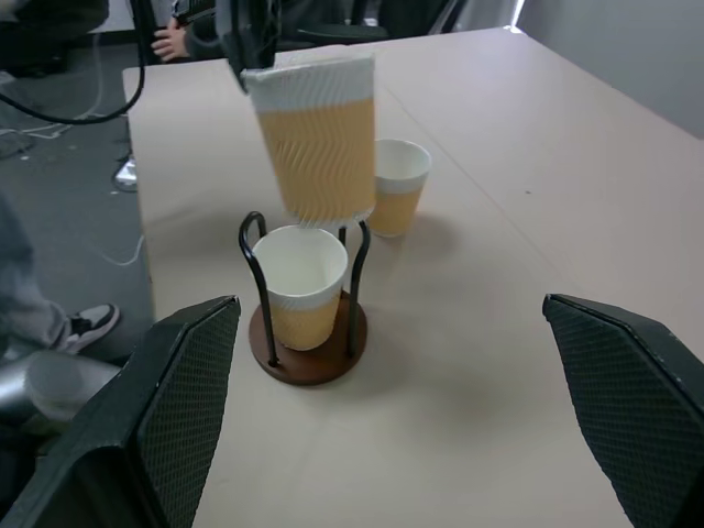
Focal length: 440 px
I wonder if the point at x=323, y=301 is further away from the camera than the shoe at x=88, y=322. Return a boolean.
false
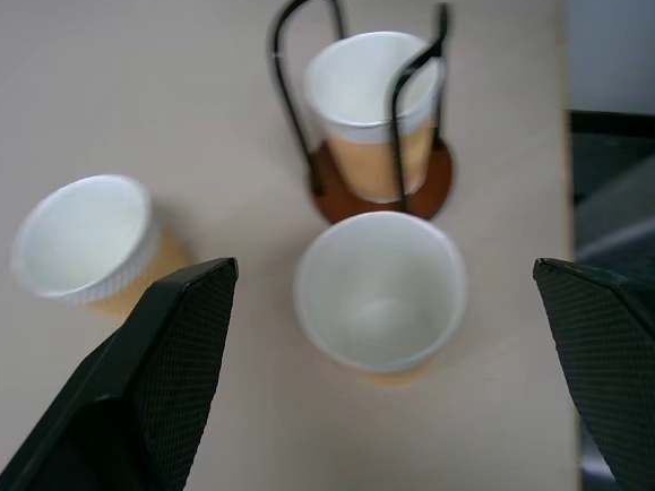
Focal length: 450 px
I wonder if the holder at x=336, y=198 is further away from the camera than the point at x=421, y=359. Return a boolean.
true
